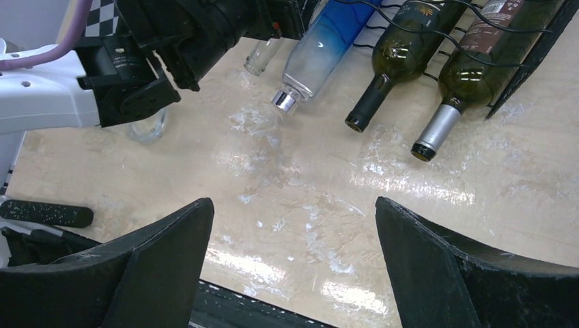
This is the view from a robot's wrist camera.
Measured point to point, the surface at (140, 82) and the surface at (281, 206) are 10.2 in apart.
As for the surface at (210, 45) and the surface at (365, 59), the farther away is the surface at (365, 59).
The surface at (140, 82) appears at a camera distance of 11.1 in.
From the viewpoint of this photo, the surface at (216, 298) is 17.9 in away.
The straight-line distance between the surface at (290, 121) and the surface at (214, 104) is 5.7 in.
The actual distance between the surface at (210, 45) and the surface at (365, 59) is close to 9.9 in.
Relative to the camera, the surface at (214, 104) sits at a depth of 20.5 in.
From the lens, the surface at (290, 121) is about 18.7 in away.
